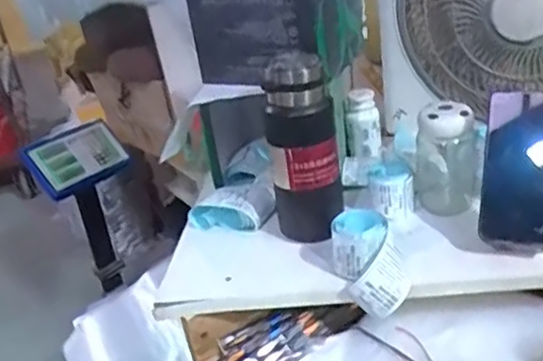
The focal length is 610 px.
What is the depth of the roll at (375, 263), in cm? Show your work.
Edge pixels: (346, 209), (388, 316)
Physical size ~ 12.4 cm
Apparent size = sqrt((388 - 346)**2 + (316 - 209)**2) = 115 px
Depth = focal length * physical size / apparent size = 610 * 12.4 / 115 = 65.8 cm
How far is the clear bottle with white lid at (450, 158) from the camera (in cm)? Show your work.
Edge pixels: (446, 100), (446, 215)
Physical size ~ 14.3 cm
Apparent size = 215 - 100 = 115 px
Depth = focal length * physical size / apparent size = 610 * 14.3 / 115 = 75.9 cm
